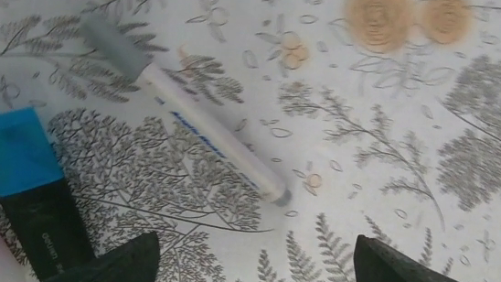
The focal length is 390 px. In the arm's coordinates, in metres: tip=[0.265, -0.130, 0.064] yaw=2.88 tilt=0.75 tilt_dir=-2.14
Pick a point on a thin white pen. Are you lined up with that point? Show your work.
Thin white pen: at (102, 35)
Going straight down, the gripper lands at: (225, 215)
Gap right in the picture ~ -0.054 m
Gap up in the picture ~ 0.084 m
Picture right, in the arm's axes = (cos(yaw), sin(yaw)) = (cos(2.88), sin(2.88)) = (-0.966, 0.259)
Picture up, in the arm's axes = (-sin(yaw), cos(yaw)) = (-0.259, -0.966)
Move = gap right * picture right + gap up * picture up = -0.054 * (-0.966, 0.259) + 0.084 * (-0.259, -0.966) = (0.030, -0.095) m
Goal = tip + move = (0.265, -0.130) + (0.030, -0.095) = (0.295, -0.225) m
Length of the move = sqrt(0.030**2 + (-0.095)**2) = 0.100 m
Lined up (within 0.02 m)? 0.100 >= 0.02, so no
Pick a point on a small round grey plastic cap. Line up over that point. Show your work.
Small round grey plastic cap: at (282, 201)
Going straight down, the gripper lands at: (225, 215)
Gap right in the picture ~ 0.031 m
Gap up in the picture ~ 0.006 m
Picture right, in the arm's axes = (cos(yaw), sin(yaw)) = (cos(2.88), sin(2.88)) = (-0.966, 0.259)
Picture up, in the arm's axes = (-sin(yaw), cos(yaw)) = (-0.259, -0.966)
Move = gap right * picture right + gap up * picture up = 0.031 * (-0.966, 0.259) + 0.006 * (-0.259, -0.966) = (-0.032, 0.002) m
Goal = tip + move = (0.265, -0.130) + (-0.032, 0.002) = (0.233, -0.128) m
Length of the move = sqrt((-0.032)**2 + 0.002**2) = 0.032 m
Lined up before the move (within 0.02 m)? 0.032 >= 0.02, so no
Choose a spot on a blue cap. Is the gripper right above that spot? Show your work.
Blue cap: at (8, 134)
Going straight down, the gripper lands at: (225, 215)
Gap right in the picture ~ -0.091 m
Gap up in the picture ~ 0.042 m
Picture right, in the arm's axes = (cos(yaw), sin(yaw)) = (cos(2.88), sin(2.88)) = (-0.966, 0.259)
Picture up, in the arm's axes = (-sin(yaw), cos(yaw)) = (-0.259, -0.966)
Move = gap right * picture right + gap up * picture up = -0.091 * (-0.966, 0.259) + 0.042 * (-0.259, -0.966) = (0.077, -0.064) m
Goal = tip + move = (0.265, -0.130) + (0.077, -0.064) = (0.342, -0.194) m
Length of the move = sqrt(0.077**2 + (-0.064)**2) = 0.100 m
Lined up (within 0.02 m)? 0.100 >= 0.02, so no
